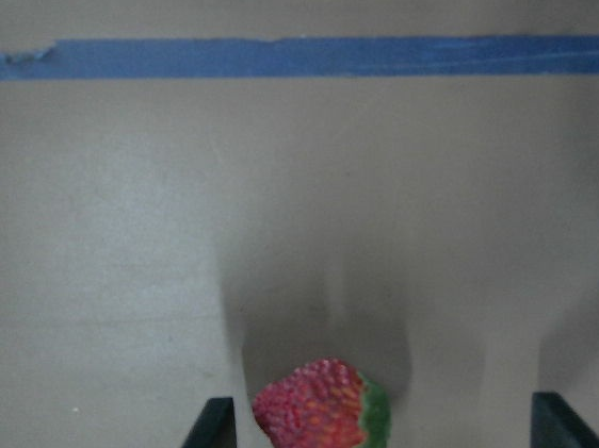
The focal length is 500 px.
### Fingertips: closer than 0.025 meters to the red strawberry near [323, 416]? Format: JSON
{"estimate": false}

